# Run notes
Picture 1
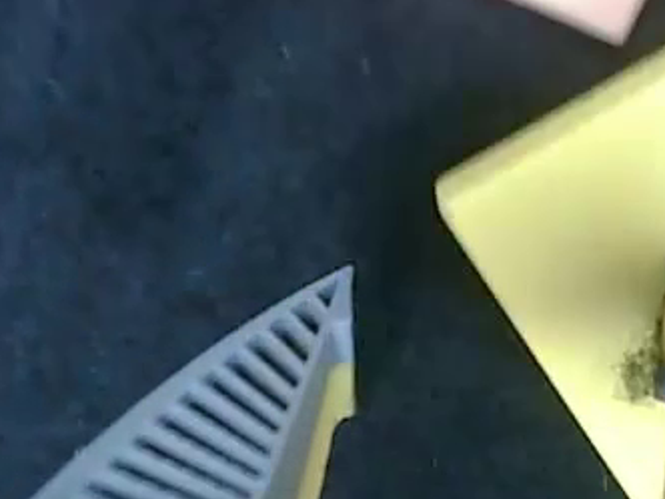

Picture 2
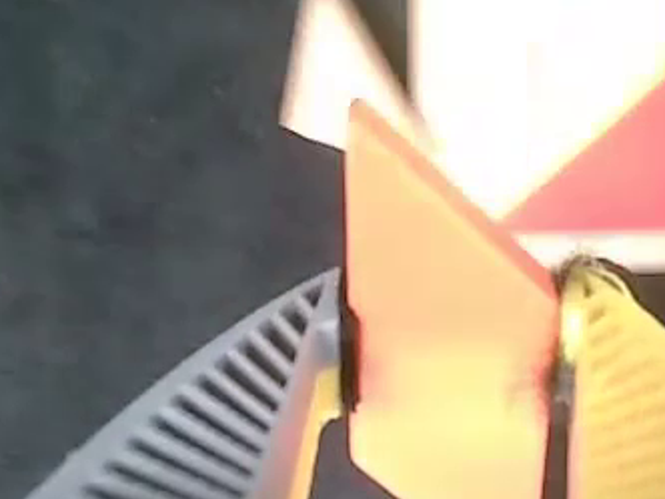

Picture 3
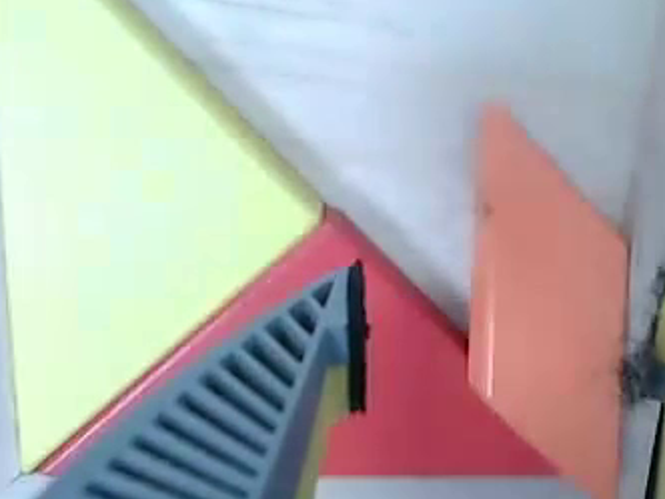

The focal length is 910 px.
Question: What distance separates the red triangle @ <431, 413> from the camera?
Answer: Depth: 0.157 metres.

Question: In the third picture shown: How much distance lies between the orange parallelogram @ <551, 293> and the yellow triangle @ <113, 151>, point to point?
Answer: I'd say 0.073 metres.

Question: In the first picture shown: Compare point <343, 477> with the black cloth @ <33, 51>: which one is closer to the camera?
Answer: It looks like the black cloth @ <33, 51> is nearer.

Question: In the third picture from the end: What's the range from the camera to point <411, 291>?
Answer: 0.128 metres or so.

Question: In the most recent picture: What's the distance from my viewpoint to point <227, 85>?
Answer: About 0.138 metres.

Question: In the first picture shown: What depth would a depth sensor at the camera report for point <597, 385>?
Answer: Approximately 0.129 metres.

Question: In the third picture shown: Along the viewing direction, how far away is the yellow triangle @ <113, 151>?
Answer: Estimated at 0.140 metres.

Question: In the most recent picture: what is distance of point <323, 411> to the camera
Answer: 0.112 metres.

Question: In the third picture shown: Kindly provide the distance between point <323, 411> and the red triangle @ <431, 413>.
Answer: Approximately 0.049 metres.

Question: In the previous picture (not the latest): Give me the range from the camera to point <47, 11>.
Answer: Maybe 0.191 metres.

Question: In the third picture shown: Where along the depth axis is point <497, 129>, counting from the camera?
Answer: Around 0.138 metres.

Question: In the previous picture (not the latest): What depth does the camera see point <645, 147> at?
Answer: The camera is 0.191 metres from point <645, 147>.

